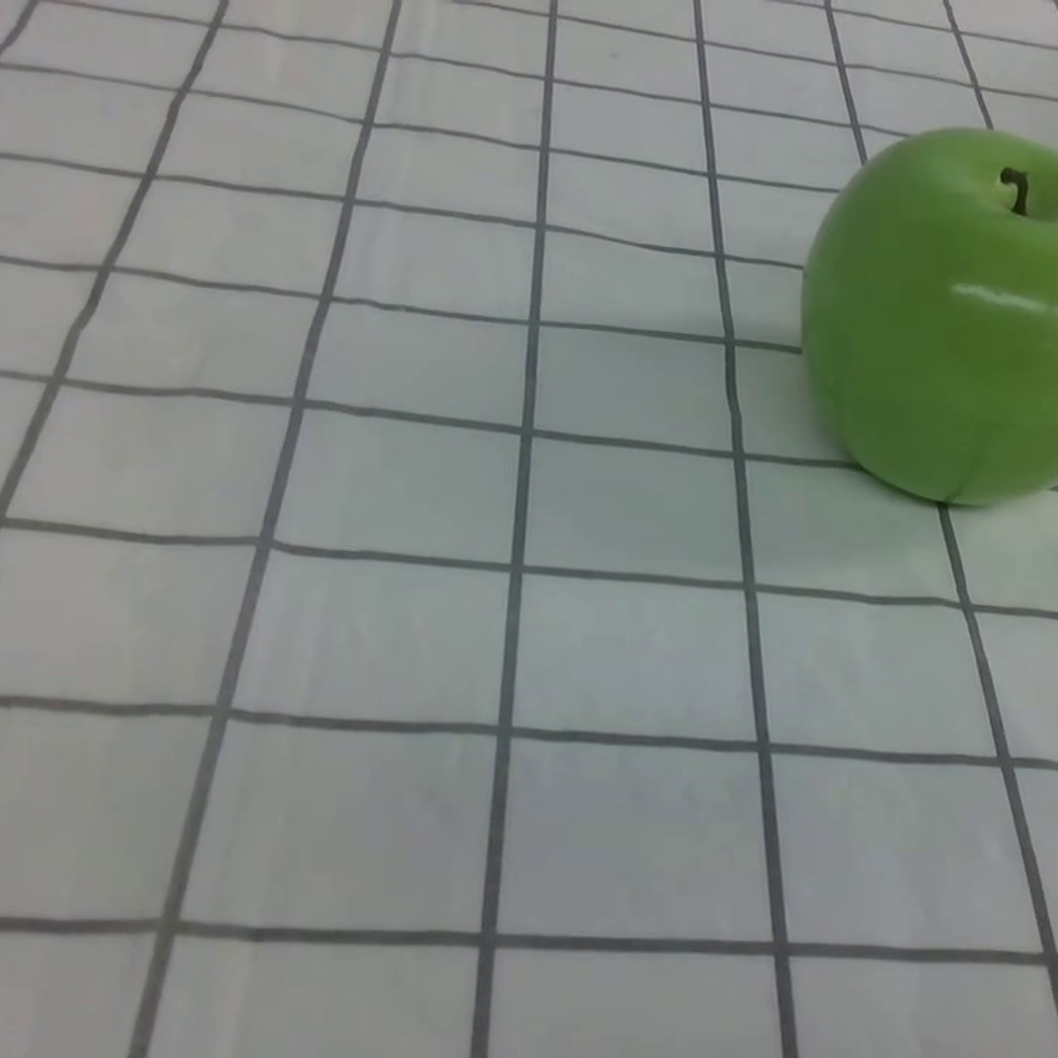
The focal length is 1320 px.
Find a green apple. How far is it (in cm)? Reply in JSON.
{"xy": [988, 254], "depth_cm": 25.5}
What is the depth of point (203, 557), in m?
0.24
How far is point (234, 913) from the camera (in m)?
0.20
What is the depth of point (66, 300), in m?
0.28
